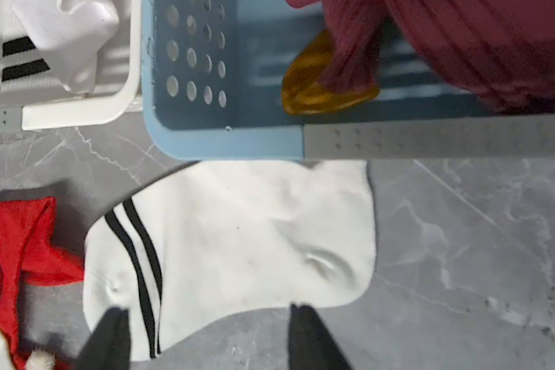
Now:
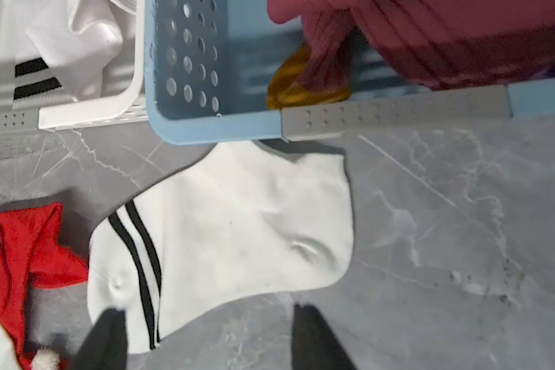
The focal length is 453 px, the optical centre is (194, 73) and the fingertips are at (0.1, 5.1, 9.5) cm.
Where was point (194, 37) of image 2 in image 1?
[198, 24]
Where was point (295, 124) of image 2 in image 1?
[320, 145]
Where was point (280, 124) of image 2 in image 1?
[301, 144]
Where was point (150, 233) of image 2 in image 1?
[150, 234]
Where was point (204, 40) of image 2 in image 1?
[211, 26]
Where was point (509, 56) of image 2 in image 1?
out of view
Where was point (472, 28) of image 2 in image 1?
[535, 28]
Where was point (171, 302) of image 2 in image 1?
[172, 311]
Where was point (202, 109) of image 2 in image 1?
[208, 109]
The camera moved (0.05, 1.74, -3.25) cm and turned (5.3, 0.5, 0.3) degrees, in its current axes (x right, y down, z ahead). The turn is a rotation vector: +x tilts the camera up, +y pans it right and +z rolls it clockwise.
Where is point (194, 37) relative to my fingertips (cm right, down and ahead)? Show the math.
Match in image 1: (198, 24)
Lens distortion: small
With the camera's turn undone = (198, 24) rotated by (-5.3, -0.5, -0.3) degrees = (194, 66)
Disparity in y = 66 − 37 = 29 px
Pixels from centre = 66 − 73 = -7 px
Depth = (focal length × move down − pixels from centre × move ahead) / disparity = (453 × 1.74 − (-7) × (-3.25)) / 29 = (788.22 − 22.75) / 29 = 765.47 / 29 = 26.4 cm
Right of the camera = (x − centre x) × depth / focal length = (194 − 194) × 26.4 / 453 = 0.0 cm
Down from the camera = (y − centre y) × depth / focal length = (37 − 73) × 26.4 / 453 = -2.1 cm
Offset = (right, down, depth) − fingertips = (0.0, -2.1, 26.4) − (0.1, 5.1, 9.5) = (-0.1, -7.2, 16.9) cm
If I closed now, would that point be between the fingertips? no
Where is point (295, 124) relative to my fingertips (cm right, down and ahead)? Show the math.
Match in image 1: (320, 145)
Lens distortion: small
With the camera's turn undone = (320, 145) rotated by (-5.3, -0.5, -0.3) degrees = (319, 188)
Disparity in y = 188 − 124 = 64 px
Pixels from centre = 188 − 73 = 115 px
Depth = (focal length × move down − pixels from centre × move ahead) / disparity = (453 × 1.74 − 115 × (-3.25)) / 64 = (788.22 − (-373.75)) / 64 = 1161.97 / 64 = 18.2 cm
Right of the camera = (x − centre x) × depth / focal length = (295 − 194) × 18.2 / 453 = 4.1 cm
Down from the camera = (y − centre y) × depth / focal length = (124 − 73) × 18.2 / 453 = 2.0 cm
Offset = (right, down, depth) − fingertips = (4.1, 2.0, 18.2) − (0.1, 5.1, 9.5) = (4.0, -3.1, 8.7) cm
If I closed now, would that point be between the fingertips? no
